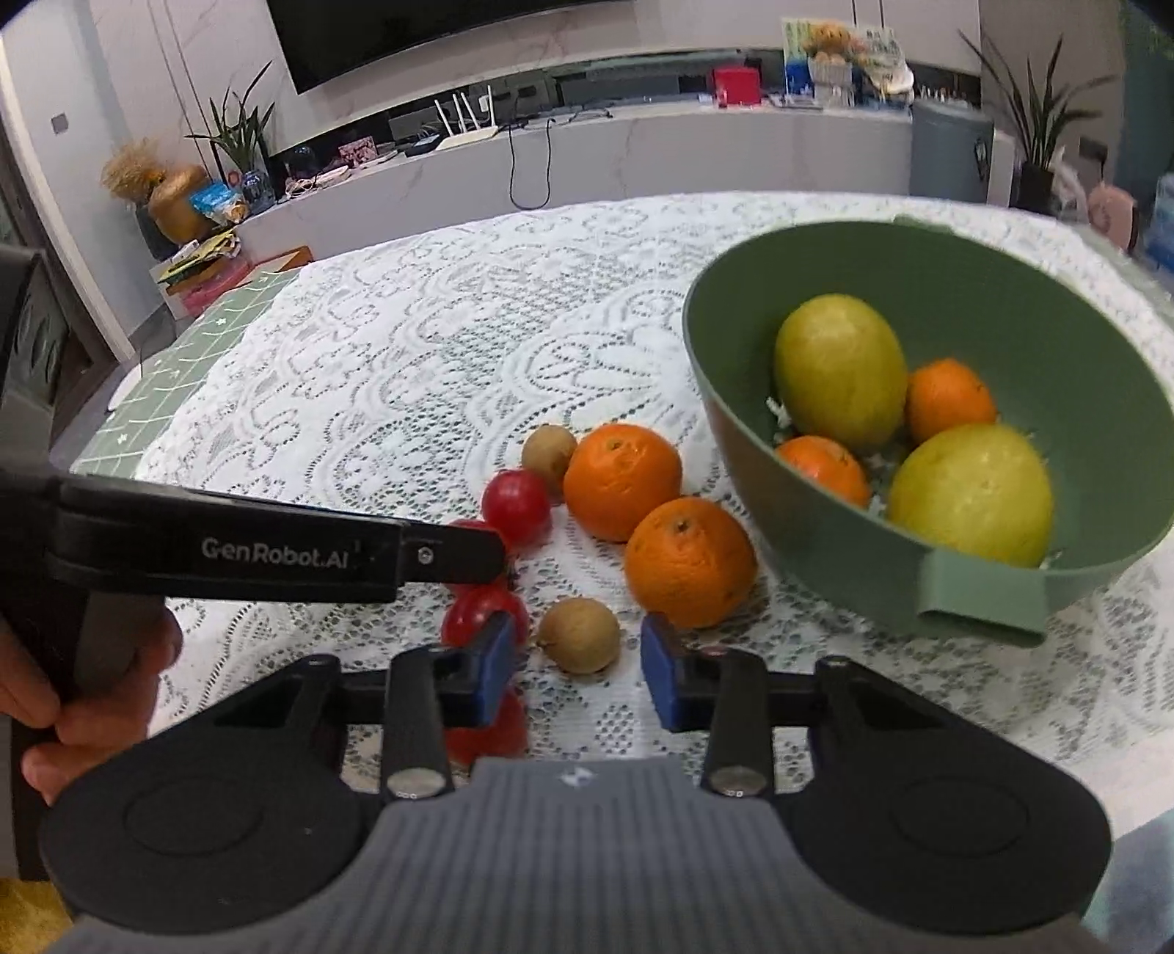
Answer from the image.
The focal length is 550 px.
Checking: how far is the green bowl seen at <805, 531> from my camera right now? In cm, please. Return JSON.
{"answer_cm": 13.4}

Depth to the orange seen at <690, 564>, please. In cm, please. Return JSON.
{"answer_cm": 16.7}

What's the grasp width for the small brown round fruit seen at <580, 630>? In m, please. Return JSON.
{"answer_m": 0.027}

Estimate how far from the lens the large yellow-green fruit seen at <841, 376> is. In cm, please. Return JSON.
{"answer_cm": 19.0}

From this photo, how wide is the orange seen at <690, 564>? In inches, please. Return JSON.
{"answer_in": 1.6}

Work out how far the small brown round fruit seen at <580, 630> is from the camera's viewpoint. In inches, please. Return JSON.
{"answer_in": 6.8}

